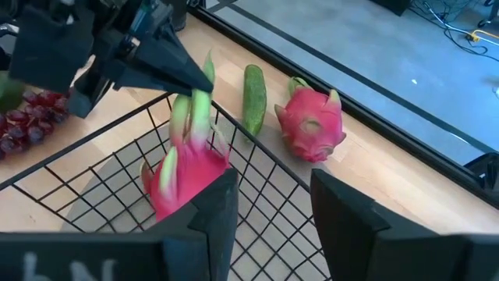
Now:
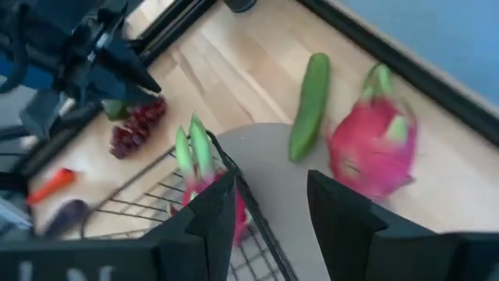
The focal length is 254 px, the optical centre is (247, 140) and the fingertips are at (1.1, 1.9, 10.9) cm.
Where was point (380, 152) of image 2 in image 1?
[329, 111]
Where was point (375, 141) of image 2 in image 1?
[323, 105]
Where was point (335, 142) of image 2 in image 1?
[291, 112]
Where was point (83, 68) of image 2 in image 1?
out of view
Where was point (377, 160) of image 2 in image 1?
[329, 116]
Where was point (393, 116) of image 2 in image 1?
[328, 92]
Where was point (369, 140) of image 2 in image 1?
[320, 105]
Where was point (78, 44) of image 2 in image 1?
out of view
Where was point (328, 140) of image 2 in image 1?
[283, 113]
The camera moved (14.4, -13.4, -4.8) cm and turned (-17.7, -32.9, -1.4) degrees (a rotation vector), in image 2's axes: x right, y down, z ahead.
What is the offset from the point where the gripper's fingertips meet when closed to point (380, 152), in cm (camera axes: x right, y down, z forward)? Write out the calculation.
Same point in image 1: (329, 111)
Lens distortion: small
Corrected for the turn = (329, 111) rotated by (17.7, 32.9, 1.4) degrees = (592, -13)
Parallax in x = 592 - 380 = 212 px
Pixels from centre = 592 - 247 = 345 px
Depth = (focal length · move right - pixels from centre · move ahead) / parallax = (254 · 14.4 - 345 · (-4.8)) / 212 = (3657.6 - (-1656)) / 212 = 5313.6 / 212 = 25.1 cm
Right of the camera ≈ 13.3 cm
Down from the camera ≈ 1.2 cm
From the fingertips = (right, down, depth) - fingertips = (13.3, 1.2, 25.1) - (1.1, 1.9, 10.9) = (12.2, -0.7, 14.2) cm
If I closed now, would that point be between the fingertips? no
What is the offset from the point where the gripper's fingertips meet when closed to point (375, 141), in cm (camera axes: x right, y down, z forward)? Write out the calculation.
Same point in image 1: (323, 105)
Lens distortion: small
Corrected for the turn = (323, 105) rotated by (17.7, 32.9, 1.4) degrees = (580, -22)
Parallax in x = 580 - 375 = 205 px
Pixels from centre = 580 - 247 = 333 px
Depth = (focal length · move right - pixels from centre · move ahead) / parallax = (254 · 14.4 - 333 · (-4.8)) / 205 = (3657.6 - (-1598.4)) / 205 = 5256 / 205 = 25.6 cm
Right of the camera = (x - centre x) · depth / focal length = (375 - 247) · 25.6 / 254 = 12.9 cm
Down from the camera = (y - centre y) · depth / focal length = (141 - 140) · 25.6 / 254 = 0.1 cm
From the fingertips = (right, down, depth) - fingertips = (12.9, 0.1, 25.6) - (1.1, 1.9, 10.9) = (11.8, -1.8, 14.7) cm
If I closed now, would that point be between the fingertips? no
